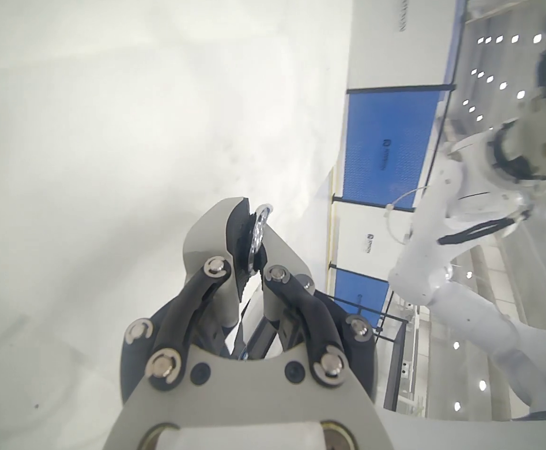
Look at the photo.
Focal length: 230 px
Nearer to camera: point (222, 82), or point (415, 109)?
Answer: point (222, 82)
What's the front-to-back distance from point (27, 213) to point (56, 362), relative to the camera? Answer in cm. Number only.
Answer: 2.2
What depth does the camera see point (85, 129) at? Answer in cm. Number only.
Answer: 9.0
